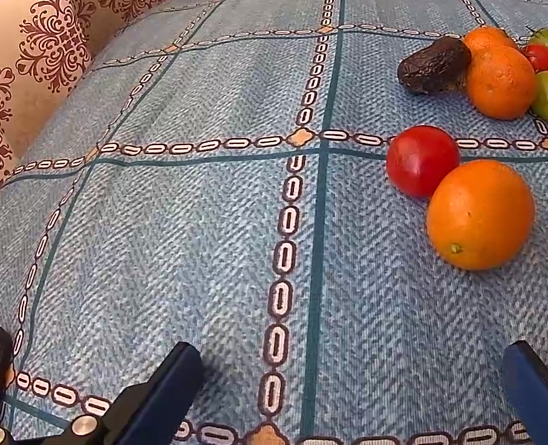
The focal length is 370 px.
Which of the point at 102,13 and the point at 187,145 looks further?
the point at 102,13

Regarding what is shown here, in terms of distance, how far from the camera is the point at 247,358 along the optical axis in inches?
4.77

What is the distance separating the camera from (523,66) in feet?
0.497

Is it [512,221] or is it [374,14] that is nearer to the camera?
[512,221]

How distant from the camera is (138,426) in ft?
0.248

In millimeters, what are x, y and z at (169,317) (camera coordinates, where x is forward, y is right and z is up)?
(137, -41, -35)

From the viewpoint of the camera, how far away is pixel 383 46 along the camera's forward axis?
22.9 cm

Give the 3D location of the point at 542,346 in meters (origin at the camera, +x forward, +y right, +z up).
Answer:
(0.097, 0.089, -0.042)

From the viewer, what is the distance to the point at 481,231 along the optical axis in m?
0.112

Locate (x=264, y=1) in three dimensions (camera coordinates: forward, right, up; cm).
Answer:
(32.8, -1.9, 22.0)

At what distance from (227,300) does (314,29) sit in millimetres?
221

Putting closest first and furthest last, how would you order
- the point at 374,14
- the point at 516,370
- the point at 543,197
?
1. the point at 516,370
2. the point at 543,197
3. the point at 374,14

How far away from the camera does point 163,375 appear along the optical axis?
96 millimetres

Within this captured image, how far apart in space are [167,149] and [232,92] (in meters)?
0.054

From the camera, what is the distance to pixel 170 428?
0.295 ft

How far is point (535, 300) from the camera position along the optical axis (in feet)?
0.352

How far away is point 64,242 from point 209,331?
10.1 cm

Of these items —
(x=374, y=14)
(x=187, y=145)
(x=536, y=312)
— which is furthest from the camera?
(x=374, y=14)

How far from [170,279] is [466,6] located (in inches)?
13.34

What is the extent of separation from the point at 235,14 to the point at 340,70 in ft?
0.537

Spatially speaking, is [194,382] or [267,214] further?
[267,214]

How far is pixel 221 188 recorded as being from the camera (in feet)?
0.569

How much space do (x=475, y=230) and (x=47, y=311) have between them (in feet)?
0.602
